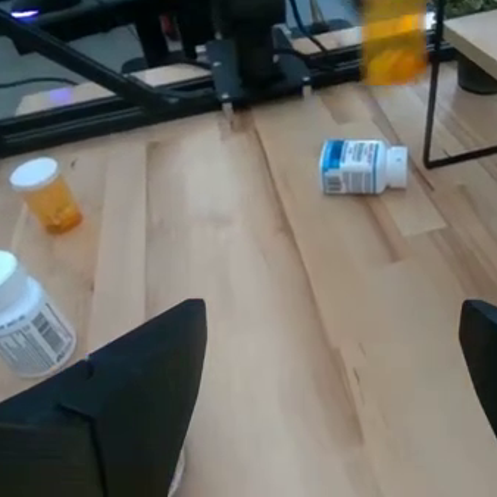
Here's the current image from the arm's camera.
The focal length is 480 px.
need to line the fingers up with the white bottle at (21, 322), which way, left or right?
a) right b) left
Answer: b
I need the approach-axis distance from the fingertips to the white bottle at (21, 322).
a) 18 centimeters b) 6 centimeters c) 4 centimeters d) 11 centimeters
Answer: a
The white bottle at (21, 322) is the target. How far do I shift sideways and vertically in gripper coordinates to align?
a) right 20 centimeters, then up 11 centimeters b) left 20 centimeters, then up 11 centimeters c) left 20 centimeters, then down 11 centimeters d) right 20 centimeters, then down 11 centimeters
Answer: c
